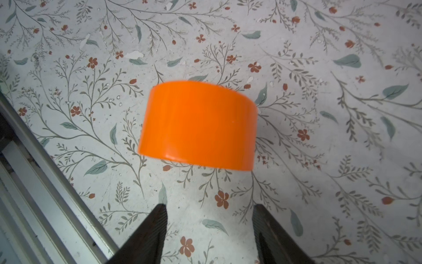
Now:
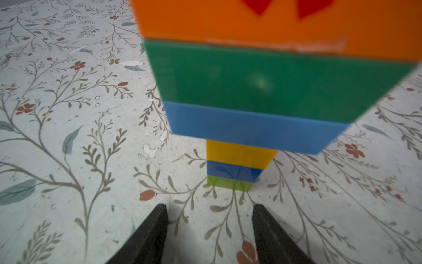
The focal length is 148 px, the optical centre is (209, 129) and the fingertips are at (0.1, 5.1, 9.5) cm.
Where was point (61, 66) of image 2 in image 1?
[80, 65]
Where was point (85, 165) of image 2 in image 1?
[128, 151]
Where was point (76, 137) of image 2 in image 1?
[116, 132]
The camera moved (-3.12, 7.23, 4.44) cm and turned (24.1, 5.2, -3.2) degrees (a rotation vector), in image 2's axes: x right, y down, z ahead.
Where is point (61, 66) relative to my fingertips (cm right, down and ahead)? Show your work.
In image 1: (80, 65)
Lens distortion: small
Corrected for the turn = (80, 65) rotated by (-24.1, -5.2, 3.2) degrees = (71, 121)
Parallax in y = 121 − 66 = 55 px
Pixels from centre = 121 − 129 = -8 px
Depth = (focal length × move down − pixels from centre × move ahead) / parallax = (148 × 7.23 − (-8) × 4.44) / 55 = (1070.04 − (-35.52)) / 55 = 1105.56 / 55 = 20.1 cm
Right of the camera ≈ -20.2 cm
Down from the camera ≈ -8.0 cm
Offset = (right, down, depth) − fingertips = (-20.2, -8.0, 20.1) − (0.1, 5.1, 9.5) = (-20.3, -13.1, 10.6) cm
Between the fingers? no
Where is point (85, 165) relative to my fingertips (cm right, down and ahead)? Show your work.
In image 1: (128, 151)
Lens distortion: small
Corrected for the turn = (128, 151) rotated by (-24.1, -5.2, 3.2) degrees = (90, 221)
Parallax in y = 221 − 165 = 56 px
Pixels from centre = 221 − 129 = 92 px
Depth = (focal length × move down − pixels from centre × move ahead) / parallax = (148 × 7.23 − 92 × 4.44) / 56 = (1070.04 − 408.48) / 56 = 661.56 / 56 = 11.8 cm
Right of the camera ≈ -9.9 cm
Down from the camera ≈ 2.7 cm
Offset = (right, down, depth) − fingertips = (-9.9, 2.7, 11.8) − (0.1, 5.1, 9.5) = (-10.0, -2.4, 2.3) cm
Between the fingers? no
